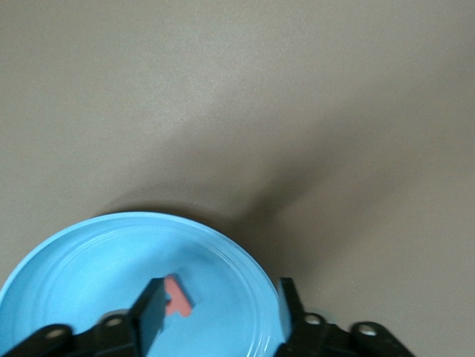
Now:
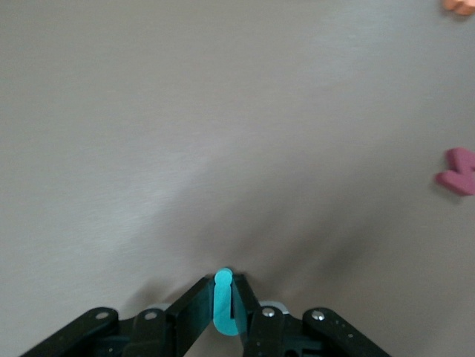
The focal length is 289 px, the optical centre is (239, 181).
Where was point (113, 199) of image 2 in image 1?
out of view
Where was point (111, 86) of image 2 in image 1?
out of view
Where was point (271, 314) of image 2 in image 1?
on the gripper
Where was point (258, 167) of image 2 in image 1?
out of view
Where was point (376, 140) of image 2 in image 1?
out of view
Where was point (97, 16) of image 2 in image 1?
out of view
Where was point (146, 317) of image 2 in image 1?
on the gripper
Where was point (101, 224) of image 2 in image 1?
out of view
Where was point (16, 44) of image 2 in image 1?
out of view
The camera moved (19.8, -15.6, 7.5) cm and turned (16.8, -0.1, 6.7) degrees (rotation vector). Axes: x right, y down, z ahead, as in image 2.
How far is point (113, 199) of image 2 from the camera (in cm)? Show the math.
Match in image 1: out of view, so can't triangulate
Depth ~ 15.8 cm
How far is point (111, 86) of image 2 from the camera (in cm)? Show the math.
Match in image 1: out of view, so can't triangulate
Depth ~ 16.6 cm
